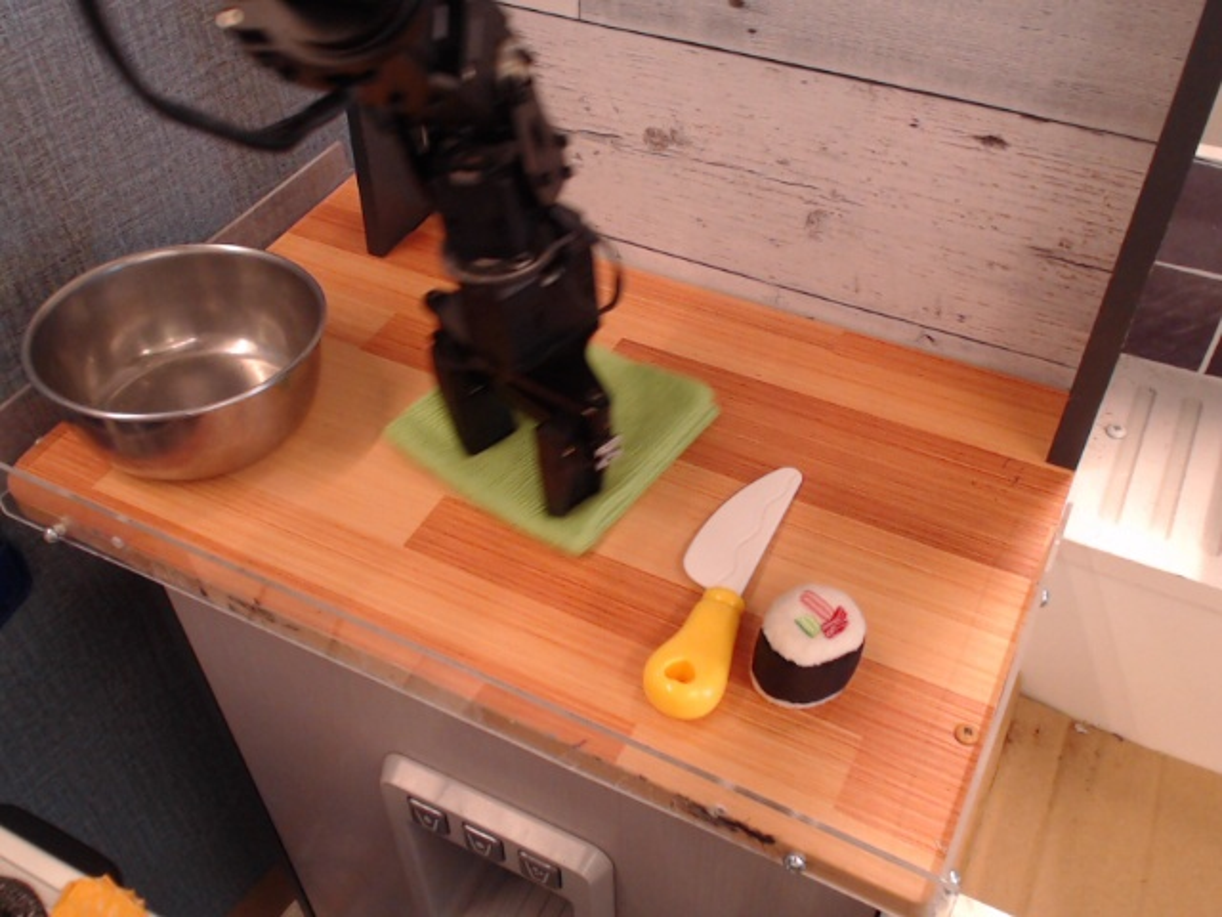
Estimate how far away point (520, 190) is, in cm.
38.6
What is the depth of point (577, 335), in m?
0.44
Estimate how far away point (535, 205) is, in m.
0.39
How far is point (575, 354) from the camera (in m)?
0.43
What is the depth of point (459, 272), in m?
0.40
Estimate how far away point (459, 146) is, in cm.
39.3
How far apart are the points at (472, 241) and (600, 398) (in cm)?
7.0
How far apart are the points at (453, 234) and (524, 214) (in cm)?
2.5
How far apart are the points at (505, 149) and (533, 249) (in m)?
0.04
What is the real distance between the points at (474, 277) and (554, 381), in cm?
5.0
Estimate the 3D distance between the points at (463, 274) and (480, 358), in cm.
4.6
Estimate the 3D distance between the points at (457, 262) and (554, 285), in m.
0.04
